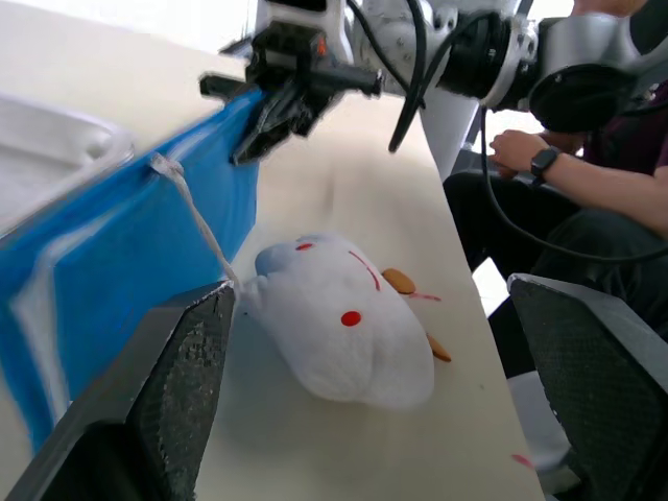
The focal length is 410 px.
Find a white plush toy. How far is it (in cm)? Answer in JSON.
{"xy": [351, 339], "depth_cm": 16.5}
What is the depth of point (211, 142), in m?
0.18
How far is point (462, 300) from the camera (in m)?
0.27
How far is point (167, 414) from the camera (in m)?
0.06
